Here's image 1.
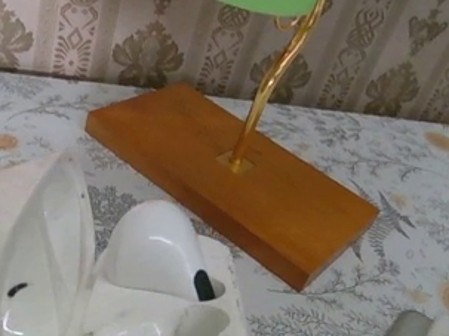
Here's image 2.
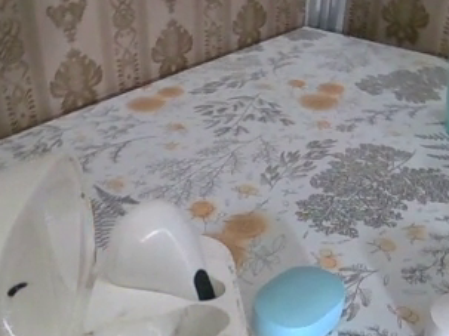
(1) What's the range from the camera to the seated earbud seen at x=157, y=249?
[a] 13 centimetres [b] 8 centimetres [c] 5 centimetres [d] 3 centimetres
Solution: b
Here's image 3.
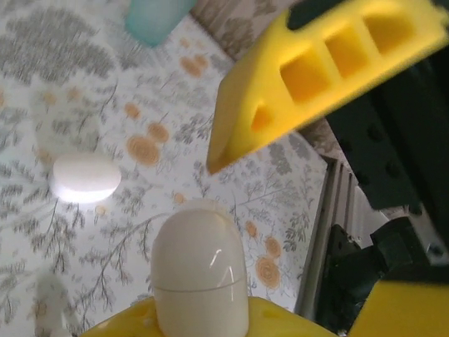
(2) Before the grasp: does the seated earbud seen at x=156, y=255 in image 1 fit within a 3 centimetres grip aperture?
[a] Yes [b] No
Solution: a
